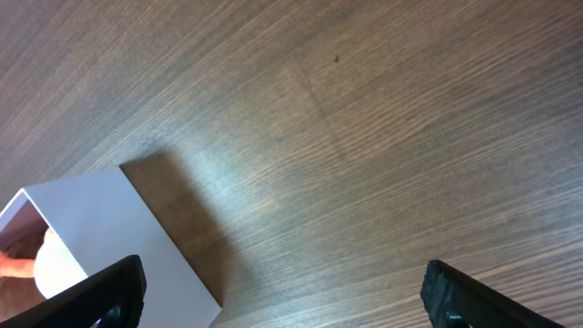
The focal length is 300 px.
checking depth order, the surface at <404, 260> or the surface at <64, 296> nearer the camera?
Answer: The surface at <64, 296>.
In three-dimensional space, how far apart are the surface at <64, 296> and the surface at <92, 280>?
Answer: 0.7 centimeters.
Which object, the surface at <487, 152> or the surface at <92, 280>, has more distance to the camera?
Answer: The surface at <487, 152>.
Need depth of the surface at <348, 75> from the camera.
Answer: 23.0 centimeters.
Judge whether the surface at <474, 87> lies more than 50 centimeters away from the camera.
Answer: No.
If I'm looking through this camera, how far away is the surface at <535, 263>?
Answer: 21.5 centimeters.
